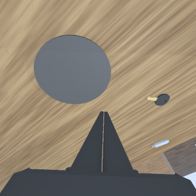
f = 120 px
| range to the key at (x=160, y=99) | 20.4 centimeters |
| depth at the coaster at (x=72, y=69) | 14.6 centimeters |
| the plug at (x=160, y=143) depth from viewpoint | 31.0 centimeters |
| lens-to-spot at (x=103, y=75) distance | 15.7 centimeters |
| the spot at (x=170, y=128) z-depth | 27.9 centimeters |
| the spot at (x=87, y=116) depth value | 20.8 centimeters |
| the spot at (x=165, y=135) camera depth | 29.6 centimeters |
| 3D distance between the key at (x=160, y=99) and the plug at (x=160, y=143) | 17.3 centimeters |
